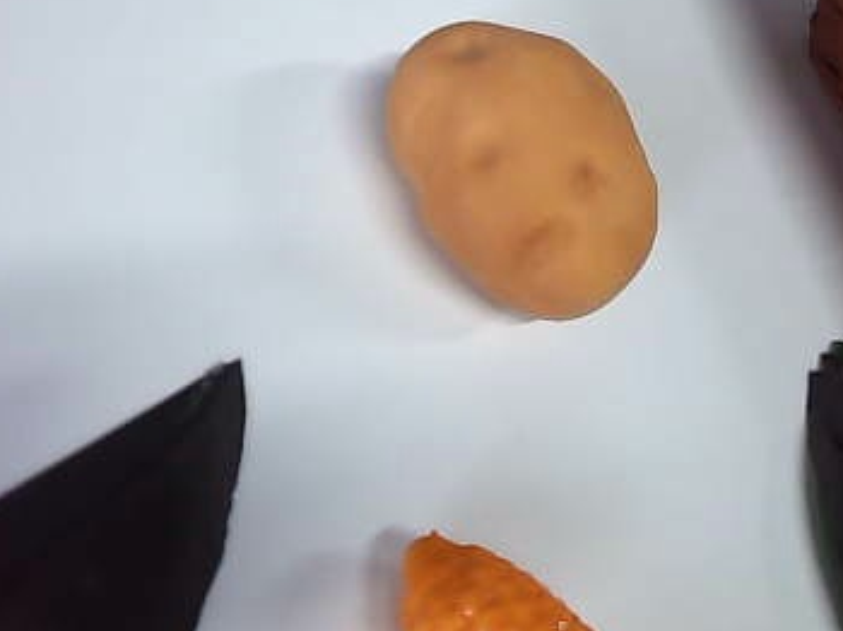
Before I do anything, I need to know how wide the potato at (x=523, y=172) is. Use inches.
2.7 inches.

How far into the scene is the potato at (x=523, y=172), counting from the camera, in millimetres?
291 millimetres.

